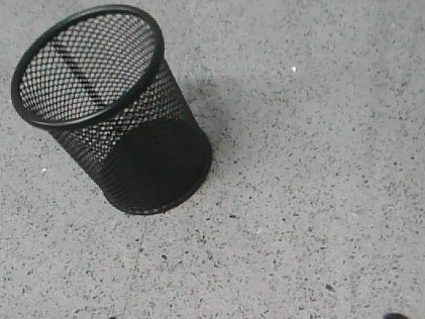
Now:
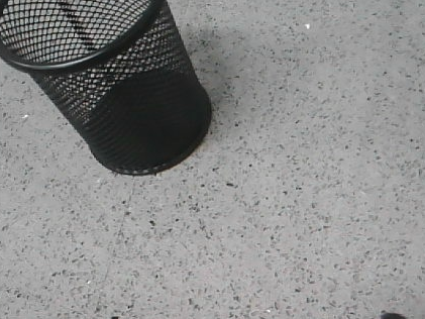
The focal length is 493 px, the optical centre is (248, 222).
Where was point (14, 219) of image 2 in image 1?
[38, 263]
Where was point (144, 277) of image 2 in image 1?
[160, 307]
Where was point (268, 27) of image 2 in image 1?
[258, 73]
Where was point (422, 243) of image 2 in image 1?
[412, 256]
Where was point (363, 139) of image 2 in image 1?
[351, 166]
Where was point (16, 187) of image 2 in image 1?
[39, 234]
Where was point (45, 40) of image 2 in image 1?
[60, 101]
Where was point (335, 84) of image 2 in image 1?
[322, 118]
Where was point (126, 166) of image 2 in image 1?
[138, 207]
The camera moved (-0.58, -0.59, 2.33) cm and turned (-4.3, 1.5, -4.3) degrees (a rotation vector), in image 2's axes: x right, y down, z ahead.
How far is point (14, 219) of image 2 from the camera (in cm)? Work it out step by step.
Match in image 1: (38, 263)
Lens distortion: small
With the camera's turn undone = (38, 263) rotated by (4.3, -1.5, 4.3) degrees = (22, 210)
Shift in y = 210 - 219 = -9 px, too small to triangulate
Estimated depth: about 30.0 cm
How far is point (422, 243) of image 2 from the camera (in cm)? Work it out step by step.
Match in image 1: (412, 256)
Lens distortion: small
With the camera's turn undone = (412, 256) rotated by (4.3, -1.5, 4.3) degrees = (396, 230)
Shift in x = 396 - 422 = -26 px
Pixels from centre = 396 - 248 = 148 px
Depth = (focal length * move right - pixels from centre * move ahead) / shift = (493 * (-0.58) - 148 * 2.33) / (-26) = (-285.94 - 344.84) / (-26) = -630.78 / (-26) = 24.3 cm
